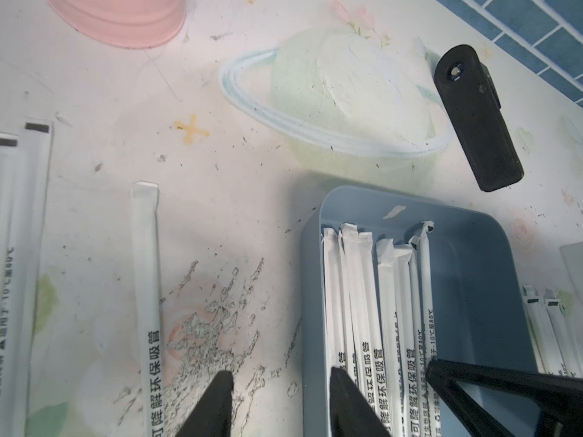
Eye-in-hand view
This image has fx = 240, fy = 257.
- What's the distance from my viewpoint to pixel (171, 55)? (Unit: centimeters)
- about 18.7 cm
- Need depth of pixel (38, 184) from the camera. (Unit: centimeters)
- about 13.1 cm
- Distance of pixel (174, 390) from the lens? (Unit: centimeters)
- about 13.0 cm
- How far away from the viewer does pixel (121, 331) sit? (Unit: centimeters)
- about 12.7 cm
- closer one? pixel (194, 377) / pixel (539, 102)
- pixel (194, 377)
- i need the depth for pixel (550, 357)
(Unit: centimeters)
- about 26.5 cm
